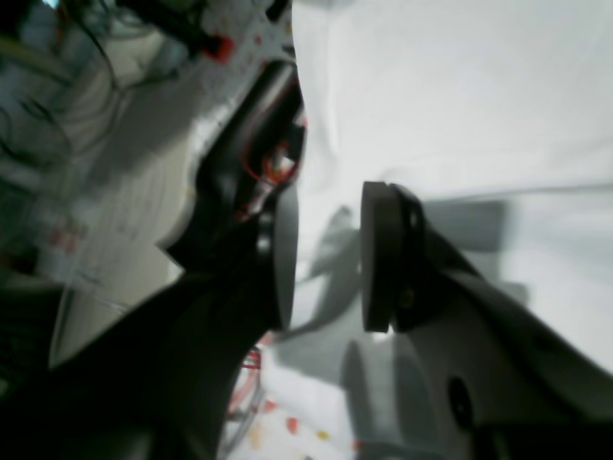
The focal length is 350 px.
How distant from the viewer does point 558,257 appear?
0.126 m

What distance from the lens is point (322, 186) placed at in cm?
22.6

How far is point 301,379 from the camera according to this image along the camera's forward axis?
0.201m

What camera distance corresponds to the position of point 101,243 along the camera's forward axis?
0.490 meters

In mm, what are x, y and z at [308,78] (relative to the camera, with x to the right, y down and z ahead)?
(2, -109, 252)

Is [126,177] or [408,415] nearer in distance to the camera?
[408,415]

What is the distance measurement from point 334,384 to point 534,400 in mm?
150

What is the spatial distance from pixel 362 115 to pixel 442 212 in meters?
0.090

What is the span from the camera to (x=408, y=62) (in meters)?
0.204

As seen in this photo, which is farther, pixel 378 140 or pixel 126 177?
pixel 126 177

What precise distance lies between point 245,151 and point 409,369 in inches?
7.29

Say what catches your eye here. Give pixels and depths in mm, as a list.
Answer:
- shirt (530, 128): 146 mm

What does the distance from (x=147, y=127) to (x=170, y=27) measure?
0.141 m

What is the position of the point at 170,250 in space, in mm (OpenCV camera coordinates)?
(-105, 16, 283)

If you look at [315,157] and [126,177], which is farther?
[126,177]

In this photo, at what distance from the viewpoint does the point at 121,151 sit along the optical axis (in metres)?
0.537

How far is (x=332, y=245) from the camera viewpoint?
0.209 meters

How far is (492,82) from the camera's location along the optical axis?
164mm
